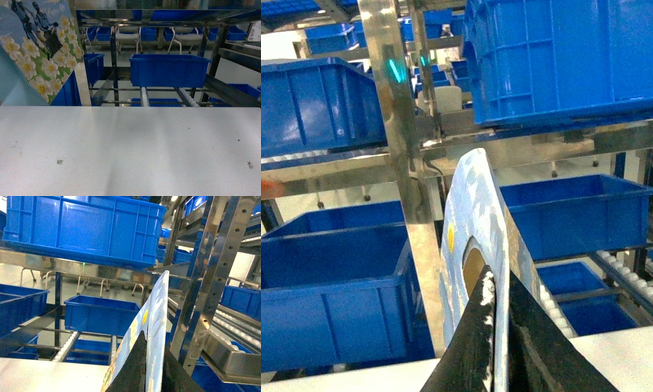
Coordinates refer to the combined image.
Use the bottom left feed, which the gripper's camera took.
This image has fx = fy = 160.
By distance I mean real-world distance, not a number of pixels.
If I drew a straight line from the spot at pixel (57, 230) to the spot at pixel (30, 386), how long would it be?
about 438 mm
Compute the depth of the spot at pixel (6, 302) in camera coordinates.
about 765 mm
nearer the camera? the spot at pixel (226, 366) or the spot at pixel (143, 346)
the spot at pixel (143, 346)
